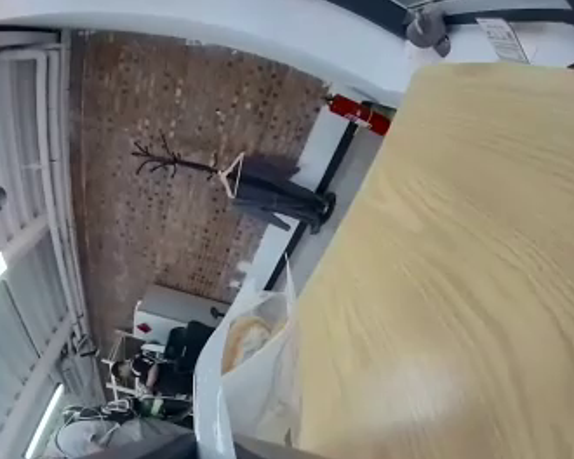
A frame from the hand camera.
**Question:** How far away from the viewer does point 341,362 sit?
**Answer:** 33.2 cm.

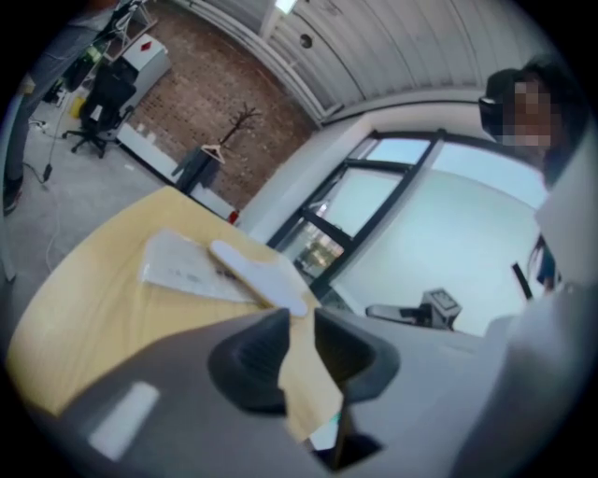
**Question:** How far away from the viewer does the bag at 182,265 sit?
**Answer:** 19.0 cm.

